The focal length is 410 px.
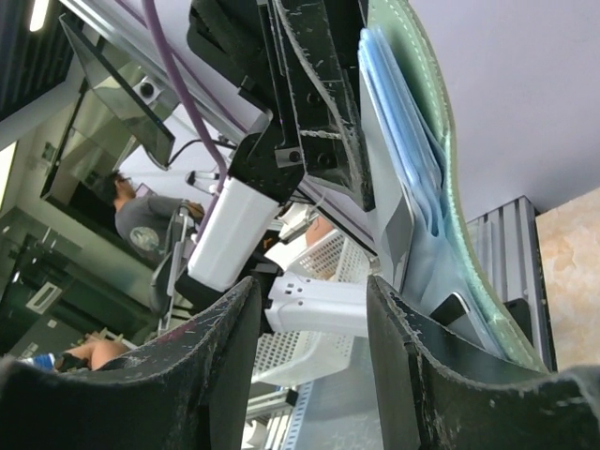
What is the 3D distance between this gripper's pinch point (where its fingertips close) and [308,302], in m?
0.339

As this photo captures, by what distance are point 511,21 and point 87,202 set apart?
5.254 metres

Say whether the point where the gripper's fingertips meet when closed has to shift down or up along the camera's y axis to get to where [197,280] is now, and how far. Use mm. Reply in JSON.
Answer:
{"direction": "down", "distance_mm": 43}

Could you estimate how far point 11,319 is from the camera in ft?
16.155

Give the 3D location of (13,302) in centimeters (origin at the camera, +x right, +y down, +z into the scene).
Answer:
(-337.0, 91.4, 493.4)

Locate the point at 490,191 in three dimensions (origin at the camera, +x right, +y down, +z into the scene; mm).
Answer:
(330, -57, 681)

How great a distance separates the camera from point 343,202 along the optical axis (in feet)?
2.580

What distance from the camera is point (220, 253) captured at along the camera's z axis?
17.39 inches

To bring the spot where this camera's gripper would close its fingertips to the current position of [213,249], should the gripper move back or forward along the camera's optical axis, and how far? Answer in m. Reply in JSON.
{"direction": "forward", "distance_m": 0.293}

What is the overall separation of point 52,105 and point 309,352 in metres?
4.650

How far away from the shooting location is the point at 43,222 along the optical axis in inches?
195.24

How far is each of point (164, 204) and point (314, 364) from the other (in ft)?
8.278

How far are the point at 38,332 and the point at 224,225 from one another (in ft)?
18.493

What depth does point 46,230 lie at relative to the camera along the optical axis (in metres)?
4.983

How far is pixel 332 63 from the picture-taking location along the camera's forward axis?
0.536ft

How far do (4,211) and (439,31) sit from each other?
5.638 metres

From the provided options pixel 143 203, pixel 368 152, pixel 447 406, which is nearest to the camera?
pixel 447 406

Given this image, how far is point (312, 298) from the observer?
1.582ft

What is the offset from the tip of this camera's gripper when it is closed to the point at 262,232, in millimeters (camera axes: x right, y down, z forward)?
(-42, -14, 261)

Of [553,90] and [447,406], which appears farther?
[553,90]

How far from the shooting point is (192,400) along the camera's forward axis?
0.229 feet

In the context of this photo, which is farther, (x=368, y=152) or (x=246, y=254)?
(x=246, y=254)

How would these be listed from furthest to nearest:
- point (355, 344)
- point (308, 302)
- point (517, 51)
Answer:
1. point (355, 344)
2. point (517, 51)
3. point (308, 302)

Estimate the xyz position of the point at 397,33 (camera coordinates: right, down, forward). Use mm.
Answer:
(27, -53, 111)

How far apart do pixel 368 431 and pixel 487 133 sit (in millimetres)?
496

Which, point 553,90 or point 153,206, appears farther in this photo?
point 153,206

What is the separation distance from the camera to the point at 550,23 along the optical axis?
0.489m
